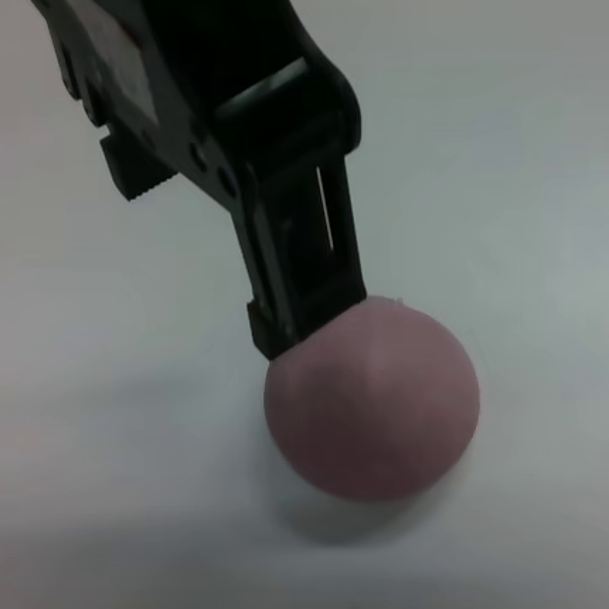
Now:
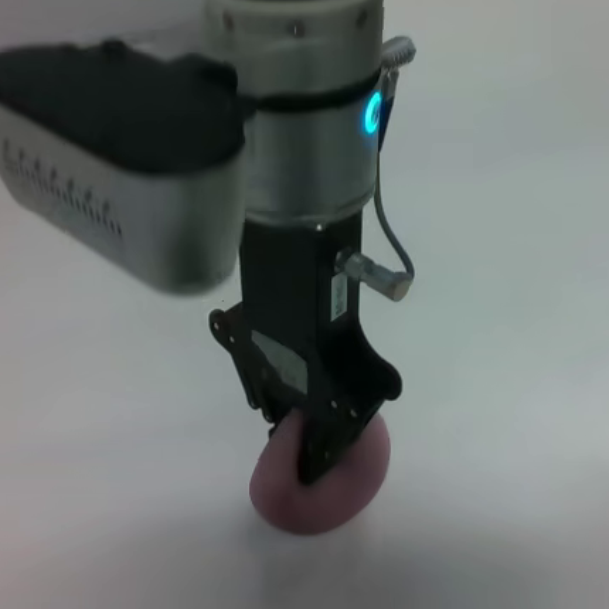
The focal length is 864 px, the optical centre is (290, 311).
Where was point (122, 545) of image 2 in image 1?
[12, 522]
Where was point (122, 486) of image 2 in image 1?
[14, 431]
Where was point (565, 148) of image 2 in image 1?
out of view
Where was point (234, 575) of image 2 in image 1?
[178, 577]
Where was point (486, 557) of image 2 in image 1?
[571, 574]
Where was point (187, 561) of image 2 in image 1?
[108, 551]
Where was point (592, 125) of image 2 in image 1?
out of view
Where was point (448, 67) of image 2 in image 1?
out of view
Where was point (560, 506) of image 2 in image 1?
out of view
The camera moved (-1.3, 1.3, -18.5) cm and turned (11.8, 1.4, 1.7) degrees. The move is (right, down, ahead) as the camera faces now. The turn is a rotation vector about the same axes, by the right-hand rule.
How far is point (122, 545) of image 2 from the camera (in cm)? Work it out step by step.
In image 1: (12, 522)
Lens distortion: small
Without the rotation = (12, 522) rotated by (-11.8, -1.4, -1.7) degrees = (-25, 736)
Parallax in y = 736 − 545 = 191 px
Pixels from centre = 736 − 311 = 425 px
Depth = (focal length × move down − pixels from centre × move ahead) ÷ parallax = (864 × 1.3 − 425 × (-18.5)) ÷ 191 = (1123.2 − (-7862.5)) ÷ 191 = 8985.7 ÷ 191 = 47.0 cm
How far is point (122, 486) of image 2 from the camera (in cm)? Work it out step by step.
In image 1: (14, 431)
Lens distortion: small
Without the rotation = (14, 431) rotated by (-11.8, -1.4, -1.7) degrees = (-18, 632)
Parallax in y = 632 − 486 = 146 px
Pixels from centre = 632 − 311 = 321 px
Depth = (focal length × move down − pixels from centre × move ahead) ÷ parallax = (864 × 1.3 − 321 × (-18.5)) ÷ 146 = (1123.2 − (-5938.5)) ÷ 146 = 7061.7 ÷ 146 = 48.4 cm
